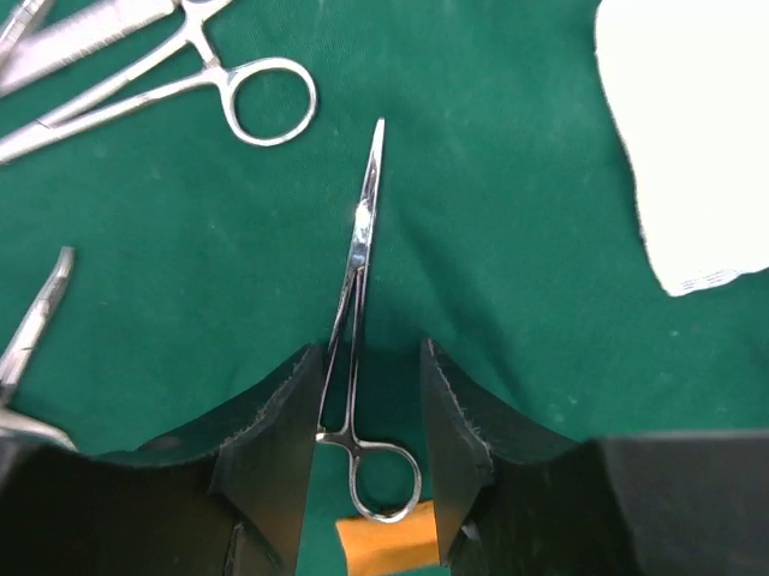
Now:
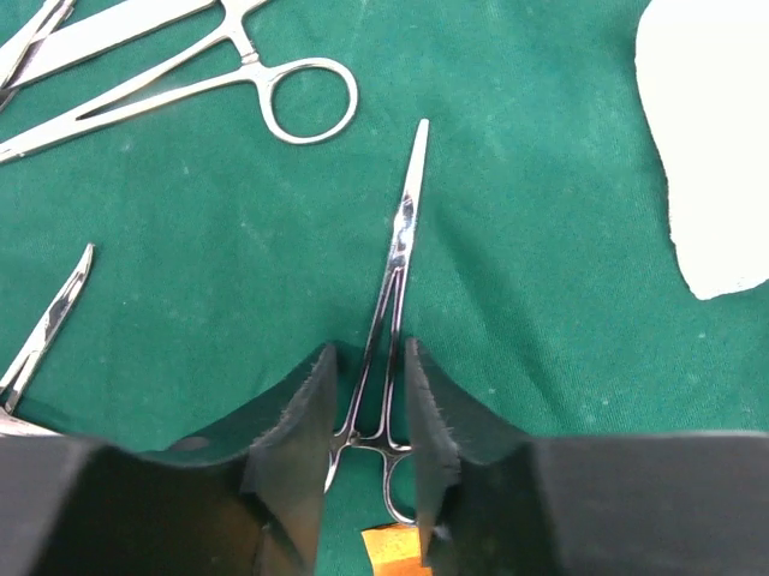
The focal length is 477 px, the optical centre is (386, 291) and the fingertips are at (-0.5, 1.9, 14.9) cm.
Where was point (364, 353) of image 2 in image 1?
[328, 351]
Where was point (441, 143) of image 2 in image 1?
[400, 141]
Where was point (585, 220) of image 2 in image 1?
[551, 216]
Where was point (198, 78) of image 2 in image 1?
[164, 83]
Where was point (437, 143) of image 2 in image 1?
[397, 141]
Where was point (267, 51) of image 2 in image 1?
[228, 54]
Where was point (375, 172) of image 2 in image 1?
[337, 171]
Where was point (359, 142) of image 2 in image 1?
[321, 142]
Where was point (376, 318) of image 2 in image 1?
[339, 317]
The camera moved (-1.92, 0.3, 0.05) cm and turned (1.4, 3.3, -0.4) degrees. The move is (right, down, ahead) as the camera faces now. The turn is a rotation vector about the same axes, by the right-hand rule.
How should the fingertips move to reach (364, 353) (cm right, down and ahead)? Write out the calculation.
Match in image 1: (328, 351)
Lens distortion: small
Corrected for the turn = (328, 351) rotated by (-1.4, -3.3, 0.4) degrees = (299, 363)
Parallax in x = 299 - 364 = -65 px
Pixels from centre = 299 - 386 = -87 px
Depth = (focal length * move right - pixels from centre * move ahead) / parallax = (477 * (-1.92) - (-87) * 0.05) / (-65) = (-915.84 - (-4.35)) / (-65) = -911.49 / (-65) = 14.0 cm
Right of the camera = (x - centre x) * depth / focal length = (364 - 386) * 14.0 / 477 = -0.6 cm
Down from the camera = (y - centre y) * depth / focal length = (353 - 291) * 14.0 / 477 = 1.8 cm
Offset = (right, down, depth) - fingertips = (-0.6, 1.8, 14.0) - (-0.5, 1.9, 14.9) = (-0.1, -0.1, -0.9) cm
Between the fingers? yes
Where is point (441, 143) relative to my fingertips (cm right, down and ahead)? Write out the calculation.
Match in image 1: (400, 141)
Lens distortion: small
Corrected for the turn = (400, 141) rotated by (-1.4, -3.3, 0.4) degrees = (374, 154)
Parallax in x = 374 - 441 = -67 px
Pixels from centre = 374 - 386 = -12 px
Depth = (focal length * move right - pixels from centre * move ahead) / parallax = (477 * (-1.92) - (-12) * 0.05) / (-67) = (-915.84 - (-0.6)) / (-67) = -915.24 / (-67) = 13.7 cm
Right of the camera = (x - centre x) * depth / focal length = (441 - 386) * 13.7 / 477 = 1.6 cm
Down from the camera = (y - centre y) * depth / focal length = (143 - 291) * 13.7 / 477 = -4.3 cm
Offset = (right, down, depth) - fingertips = (1.6, -4.3, 13.7) - (-0.5, 1.9, 14.9) = (2.1, -6.2, -1.2) cm
Between the fingers? no
